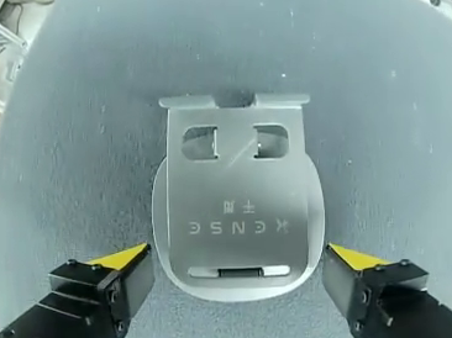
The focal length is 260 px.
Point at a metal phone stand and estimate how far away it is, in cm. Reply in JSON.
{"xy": [235, 188], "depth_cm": 10.7}
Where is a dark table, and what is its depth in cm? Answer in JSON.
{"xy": [424, 137], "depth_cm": 12.9}
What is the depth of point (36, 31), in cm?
13.9
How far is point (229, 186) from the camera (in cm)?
10.7
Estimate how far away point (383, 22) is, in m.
0.137
